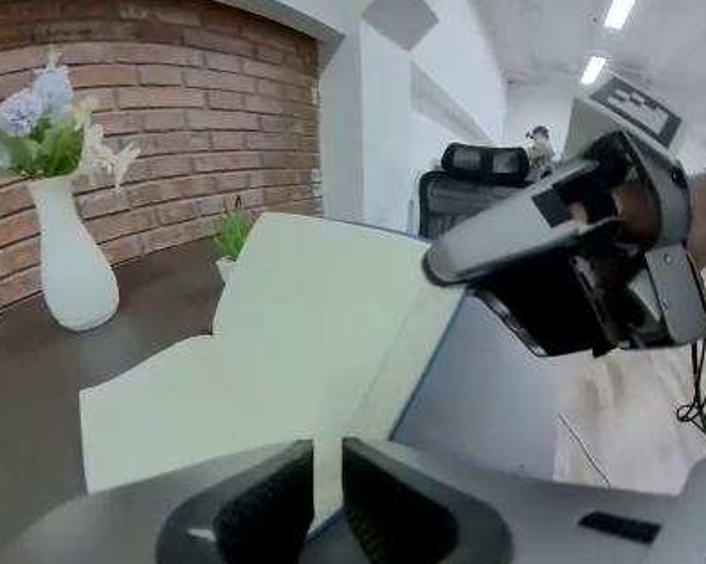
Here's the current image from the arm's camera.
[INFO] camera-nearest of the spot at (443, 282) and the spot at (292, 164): the spot at (443, 282)
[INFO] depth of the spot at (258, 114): 77 cm
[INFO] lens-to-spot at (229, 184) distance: 75 cm
